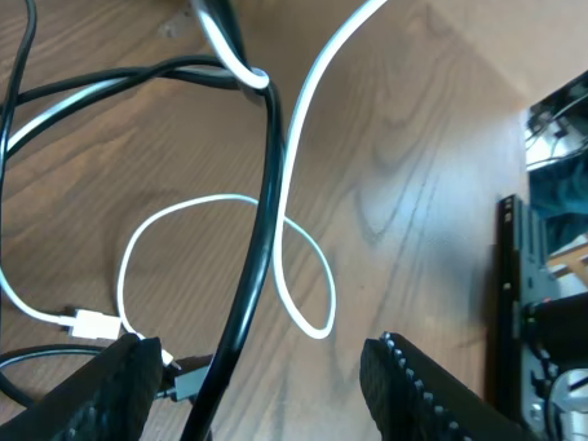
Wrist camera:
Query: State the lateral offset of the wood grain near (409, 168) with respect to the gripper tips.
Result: right: 7 inches
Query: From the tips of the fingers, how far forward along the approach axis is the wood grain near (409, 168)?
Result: around 15 inches
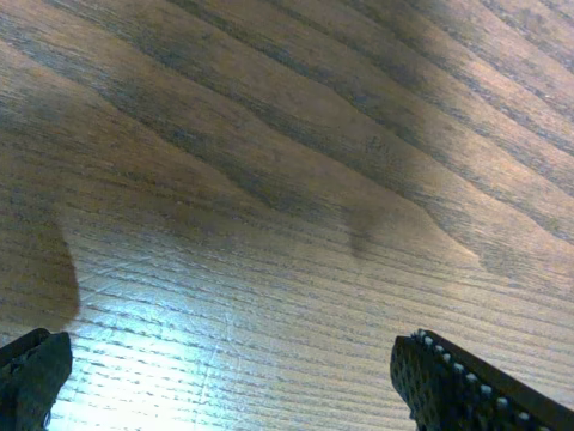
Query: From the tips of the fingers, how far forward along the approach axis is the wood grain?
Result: around 1 inch
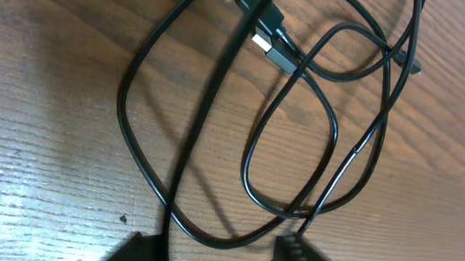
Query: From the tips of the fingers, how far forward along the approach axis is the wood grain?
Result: around 2 inches
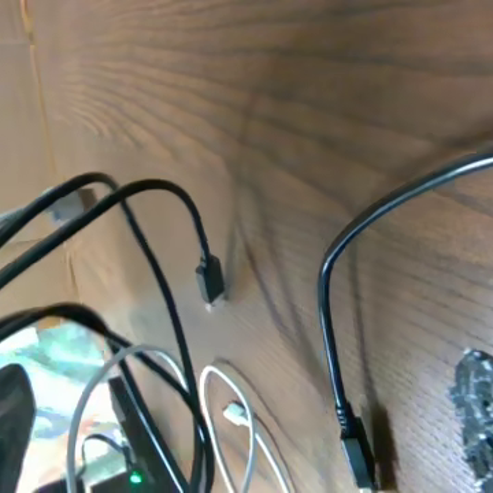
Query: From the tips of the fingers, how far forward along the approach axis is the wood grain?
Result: around 5 inches
